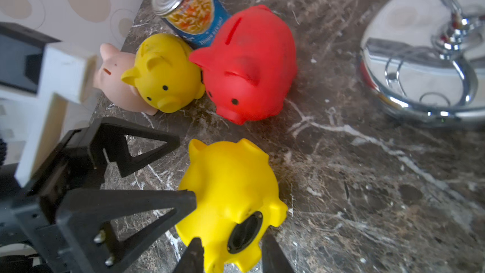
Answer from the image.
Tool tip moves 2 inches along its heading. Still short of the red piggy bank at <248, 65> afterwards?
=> Yes
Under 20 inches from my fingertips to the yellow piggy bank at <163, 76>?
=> Yes
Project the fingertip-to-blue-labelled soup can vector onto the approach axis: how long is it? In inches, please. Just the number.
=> 9.3
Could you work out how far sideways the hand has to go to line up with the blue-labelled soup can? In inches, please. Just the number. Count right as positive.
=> -2.4
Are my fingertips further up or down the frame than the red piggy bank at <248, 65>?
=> Down
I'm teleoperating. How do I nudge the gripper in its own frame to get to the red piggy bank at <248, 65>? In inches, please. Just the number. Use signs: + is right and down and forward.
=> [+0.5, -2.6, +4.7]
